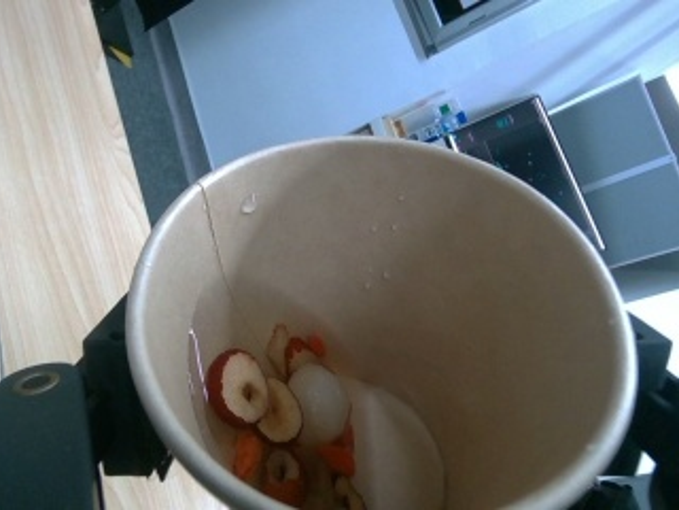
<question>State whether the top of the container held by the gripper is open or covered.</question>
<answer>The top is open, with no lid on it.</answer>
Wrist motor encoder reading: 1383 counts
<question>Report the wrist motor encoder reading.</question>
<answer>1383 counts</answer>
<question>What's the z-distance of the tan paper cup @ <416, 319> from the camera? (Unit: inches) No need to be exact. Tell me briefly.</question>
<answer>Estimated at 5 in.</answer>
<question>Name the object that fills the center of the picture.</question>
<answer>It is a tan paper cup.</answer>
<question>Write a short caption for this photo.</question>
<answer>Paper cup with fruit pieces inside</answer>
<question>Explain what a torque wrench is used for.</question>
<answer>A torque wrench is used to tighten a bolt or nut to a specific torque.</answer>
